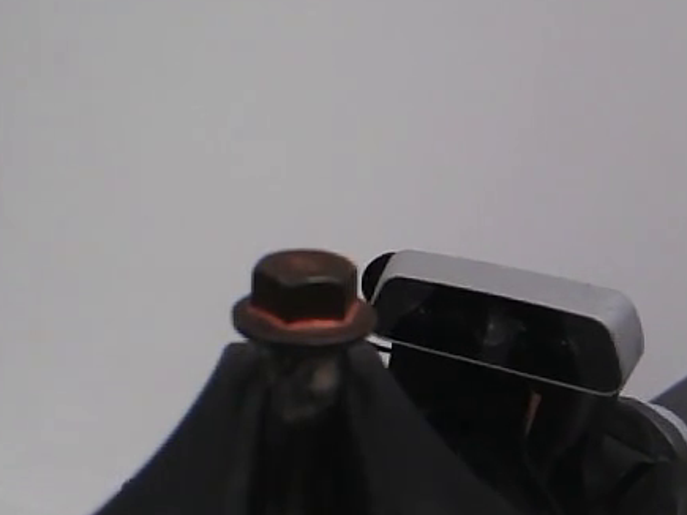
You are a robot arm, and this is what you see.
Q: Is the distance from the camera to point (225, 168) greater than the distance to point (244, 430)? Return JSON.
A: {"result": true}
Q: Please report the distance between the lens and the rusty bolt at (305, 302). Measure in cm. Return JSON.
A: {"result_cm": 10.5}
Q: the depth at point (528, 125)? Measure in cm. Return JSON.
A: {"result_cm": 59.5}
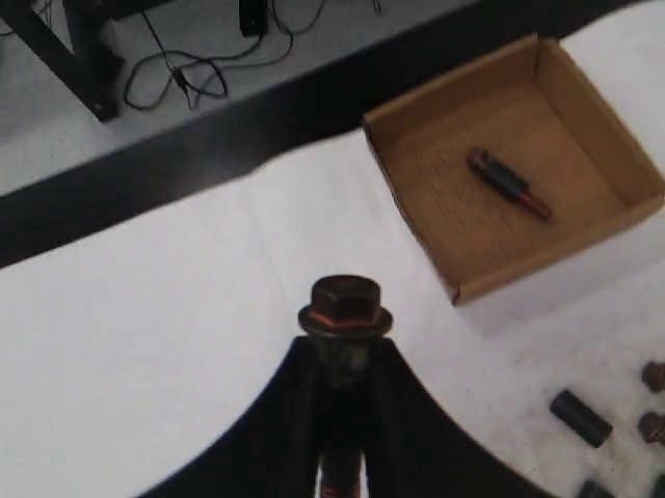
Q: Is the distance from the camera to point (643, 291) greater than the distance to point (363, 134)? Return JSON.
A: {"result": false}
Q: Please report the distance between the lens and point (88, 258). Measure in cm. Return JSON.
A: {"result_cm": 43.0}
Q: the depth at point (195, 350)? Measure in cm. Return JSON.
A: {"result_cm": 38.8}
